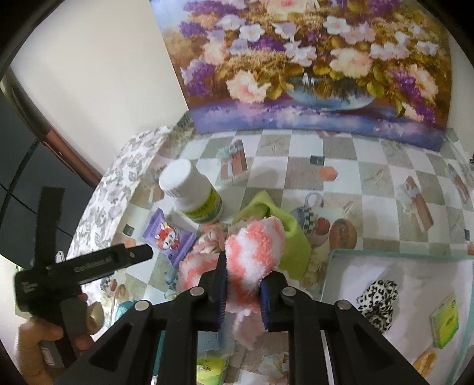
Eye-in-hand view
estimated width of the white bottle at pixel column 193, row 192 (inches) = 2.3
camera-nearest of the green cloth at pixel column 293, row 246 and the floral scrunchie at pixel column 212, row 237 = green cloth
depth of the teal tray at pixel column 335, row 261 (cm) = 19.9
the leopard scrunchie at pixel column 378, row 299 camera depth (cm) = 13.4
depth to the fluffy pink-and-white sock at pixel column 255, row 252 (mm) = 92
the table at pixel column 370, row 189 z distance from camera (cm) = 22.8
